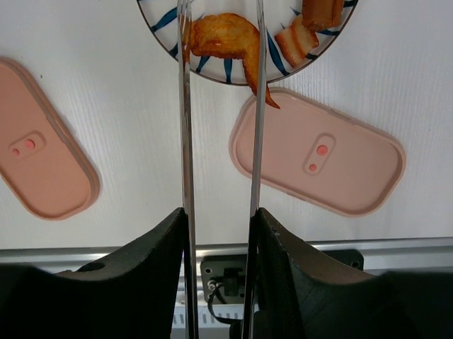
Seen from the wrist camera, the striped plate at (158,12) is offset from the fingertips by 5.9 cm left.
